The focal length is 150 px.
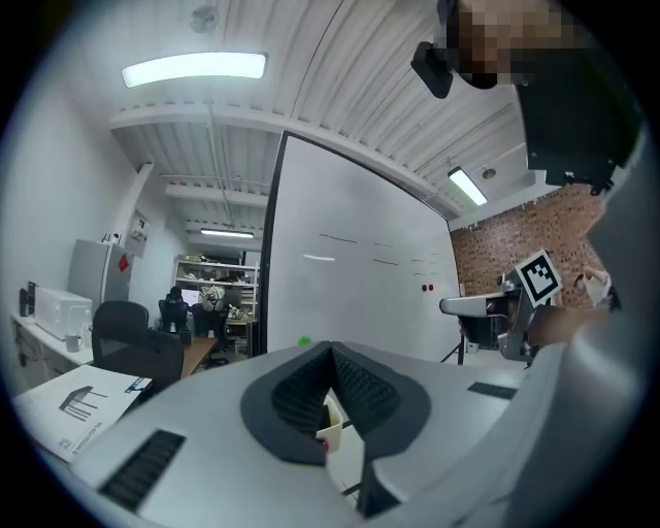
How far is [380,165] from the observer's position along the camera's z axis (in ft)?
5.931

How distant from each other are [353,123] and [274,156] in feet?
3.623

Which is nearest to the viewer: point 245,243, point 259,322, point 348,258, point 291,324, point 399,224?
point 259,322

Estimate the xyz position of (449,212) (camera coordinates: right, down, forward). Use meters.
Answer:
(2.771, -1.170, 3.015)

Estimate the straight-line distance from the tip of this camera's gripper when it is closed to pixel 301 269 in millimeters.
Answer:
271

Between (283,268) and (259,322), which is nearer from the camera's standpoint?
(259,322)

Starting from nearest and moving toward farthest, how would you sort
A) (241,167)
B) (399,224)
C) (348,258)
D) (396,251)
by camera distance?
(348,258)
(396,251)
(399,224)
(241,167)

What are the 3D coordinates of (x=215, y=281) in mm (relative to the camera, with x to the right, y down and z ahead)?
(-2818, 442, 3287)

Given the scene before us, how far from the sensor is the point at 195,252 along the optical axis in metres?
3.710

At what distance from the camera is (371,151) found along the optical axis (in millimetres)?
1731

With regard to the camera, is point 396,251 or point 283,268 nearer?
point 283,268

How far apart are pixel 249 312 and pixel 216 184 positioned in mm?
2572

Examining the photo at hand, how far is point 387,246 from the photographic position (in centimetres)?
55.1

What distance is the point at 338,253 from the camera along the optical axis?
434mm

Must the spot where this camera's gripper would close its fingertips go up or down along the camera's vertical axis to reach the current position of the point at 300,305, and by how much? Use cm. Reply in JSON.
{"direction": "down", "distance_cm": 4.5}

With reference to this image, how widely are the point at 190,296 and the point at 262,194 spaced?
9.106 feet

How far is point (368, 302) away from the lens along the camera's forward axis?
1.481 feet

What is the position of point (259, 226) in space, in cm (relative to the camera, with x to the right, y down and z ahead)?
(-189.8, -98.5, 389.8)

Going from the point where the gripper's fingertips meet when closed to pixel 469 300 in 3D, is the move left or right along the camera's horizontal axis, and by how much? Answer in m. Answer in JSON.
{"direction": "right", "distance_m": 0.198}

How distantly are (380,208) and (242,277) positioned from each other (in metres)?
4.269

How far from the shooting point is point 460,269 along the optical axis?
111.30 inches

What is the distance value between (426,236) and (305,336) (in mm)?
777

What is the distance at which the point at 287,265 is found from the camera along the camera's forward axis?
352 millimetres

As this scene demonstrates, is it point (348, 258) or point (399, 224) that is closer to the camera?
point (348, 258)

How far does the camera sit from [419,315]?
1.900ft

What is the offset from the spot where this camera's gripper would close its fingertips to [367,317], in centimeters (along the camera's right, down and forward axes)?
(10.3, 10.7, 32.9)

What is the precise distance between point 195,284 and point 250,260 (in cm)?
157.1
